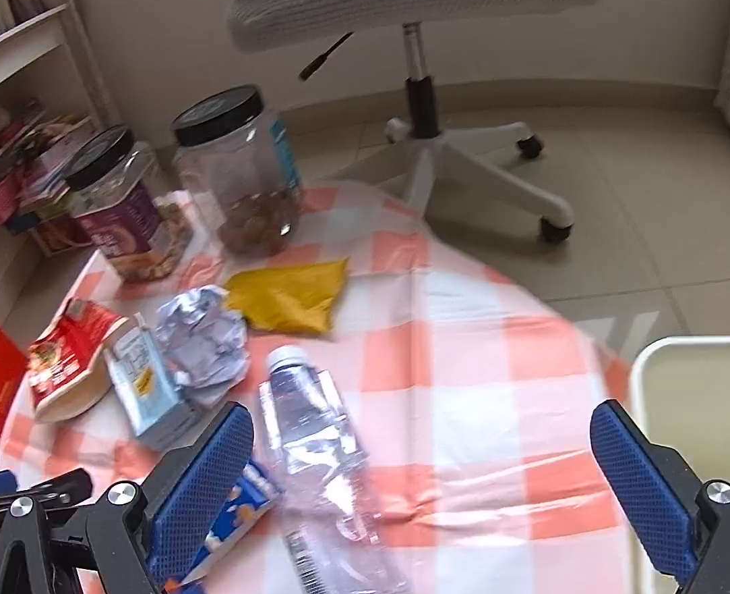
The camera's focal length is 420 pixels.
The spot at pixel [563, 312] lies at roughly 60.6 centimeters from the camera.
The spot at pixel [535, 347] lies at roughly 28.7 centimeters from the camera.
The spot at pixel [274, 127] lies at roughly 38.2 centimeters from the camera.
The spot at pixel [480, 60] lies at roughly 102.7 centimeters from the camera.
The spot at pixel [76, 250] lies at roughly 115.9 centimeters from the camera.
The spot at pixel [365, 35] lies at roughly 100.5 centimeters from the camera.
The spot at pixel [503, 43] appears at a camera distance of 97.7 centimeters.
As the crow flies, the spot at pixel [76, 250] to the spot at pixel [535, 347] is 143.0 centimeters.
